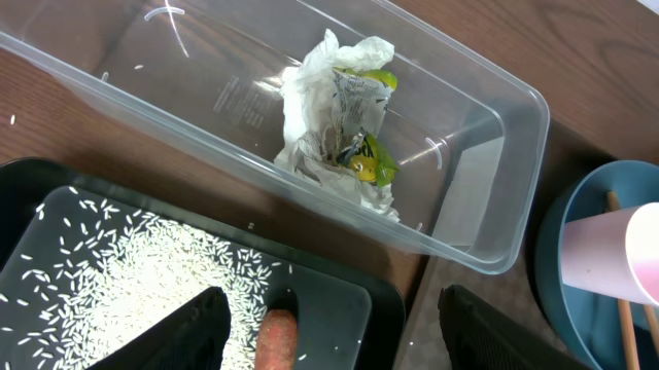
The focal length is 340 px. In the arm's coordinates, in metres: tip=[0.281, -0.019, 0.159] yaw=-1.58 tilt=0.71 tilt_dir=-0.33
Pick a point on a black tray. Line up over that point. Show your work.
Black tray: pixel (31, 176)
Spot straight below the gripper: (271, 274)
Error right in the picture ~ -0.154 m
Error up in the picture ~ 0.060 m
Picture right, in the arm's axes = (cos(yaw), sin(yaw)) = (cos(-1.58), sin(-1.58)) = (-0.009, -1.000)
Picture up, in the arm's axes = (-sin(yaw), cos(yaw)) = (1.000, -0.009)
Move = error right * picture right + error up * picture up = -0.154 * (-0.009, -1.000) + 0.060 * (1.000, -0.009) = (0.061, 0.153) m
New position = tip + move = (0.281, -0.019) + (0.061, 0.153) = (0.342, 0.134) m
Length of the move = sqrt(0.061**2 + 0.153**2) = 0.165 m
Lined up already (within 0.02 m)? 0.165 >= 0.02, so no
